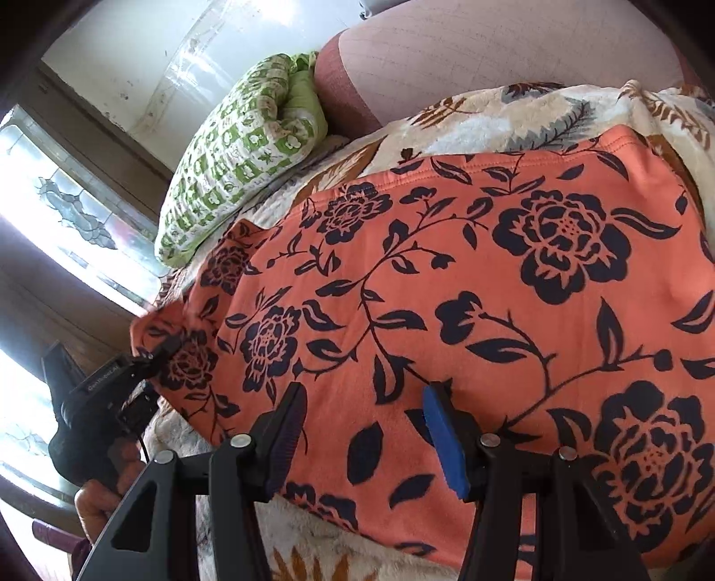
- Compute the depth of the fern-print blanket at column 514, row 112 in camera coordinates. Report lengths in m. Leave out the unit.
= 0.211
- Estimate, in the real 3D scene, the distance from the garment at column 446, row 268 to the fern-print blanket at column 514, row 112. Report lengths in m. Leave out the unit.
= 0.246
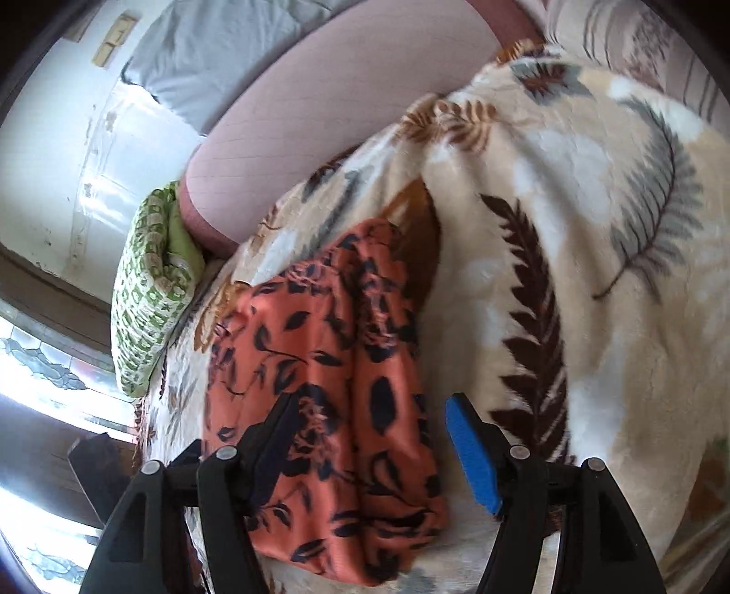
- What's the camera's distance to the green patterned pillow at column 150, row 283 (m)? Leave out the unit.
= 0.435
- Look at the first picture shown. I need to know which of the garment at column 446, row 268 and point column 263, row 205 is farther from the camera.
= point column 263, row 205
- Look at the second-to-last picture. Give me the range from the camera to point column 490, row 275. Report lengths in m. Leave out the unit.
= 0.129
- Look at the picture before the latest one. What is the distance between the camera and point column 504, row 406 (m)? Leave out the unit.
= 0.099
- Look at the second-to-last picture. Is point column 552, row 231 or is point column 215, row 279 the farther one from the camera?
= point column 215, row 279
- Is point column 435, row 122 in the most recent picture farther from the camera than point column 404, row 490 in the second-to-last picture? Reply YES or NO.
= YES
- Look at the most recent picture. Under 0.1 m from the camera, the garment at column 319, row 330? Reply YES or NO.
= NO
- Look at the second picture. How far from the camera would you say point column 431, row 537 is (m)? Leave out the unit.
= 0.107
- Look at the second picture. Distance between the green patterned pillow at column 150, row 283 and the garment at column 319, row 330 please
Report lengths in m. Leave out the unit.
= 0.493
